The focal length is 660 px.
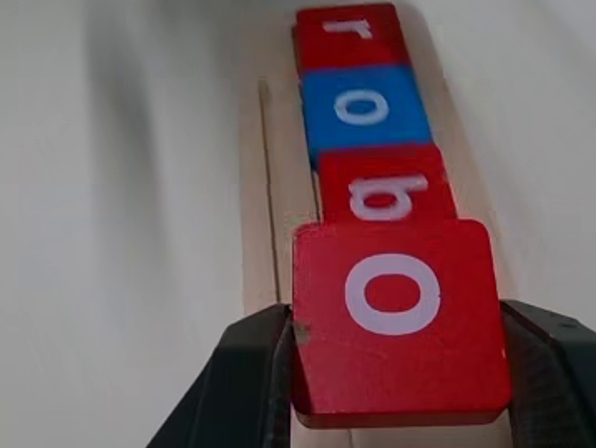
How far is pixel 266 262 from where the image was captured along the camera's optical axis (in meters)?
0.150

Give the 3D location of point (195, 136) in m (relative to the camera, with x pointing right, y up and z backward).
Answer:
(-0.028, 0.023, -0.180)

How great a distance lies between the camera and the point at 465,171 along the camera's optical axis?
16.4 centimetres

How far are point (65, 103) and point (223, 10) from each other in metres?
0.061

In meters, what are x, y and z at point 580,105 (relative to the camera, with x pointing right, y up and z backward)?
(0.076, 0.032, -0.175)

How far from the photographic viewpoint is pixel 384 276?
98mm

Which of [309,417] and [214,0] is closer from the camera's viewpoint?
[309,417]

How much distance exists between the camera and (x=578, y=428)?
0.066 metres

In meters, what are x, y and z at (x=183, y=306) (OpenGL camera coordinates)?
(-0.025, -0.018, -0.147)

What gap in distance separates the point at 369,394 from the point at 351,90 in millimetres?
85

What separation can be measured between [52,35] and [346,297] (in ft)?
0.516

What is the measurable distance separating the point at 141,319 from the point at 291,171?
5.1cm

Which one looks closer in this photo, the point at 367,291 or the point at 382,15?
the point at 367,291

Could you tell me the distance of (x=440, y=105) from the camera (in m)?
0.179

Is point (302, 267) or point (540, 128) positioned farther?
point (540, 128)

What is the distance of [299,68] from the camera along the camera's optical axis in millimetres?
163

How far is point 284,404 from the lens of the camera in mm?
79

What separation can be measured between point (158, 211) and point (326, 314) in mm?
79

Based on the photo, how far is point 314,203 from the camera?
157 mm

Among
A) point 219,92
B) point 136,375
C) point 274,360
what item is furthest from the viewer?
point 219,92

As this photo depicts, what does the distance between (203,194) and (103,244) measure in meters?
0.027

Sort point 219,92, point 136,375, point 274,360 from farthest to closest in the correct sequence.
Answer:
point 219,92 → point 136,375 → point 274,360

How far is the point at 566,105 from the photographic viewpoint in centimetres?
17.5
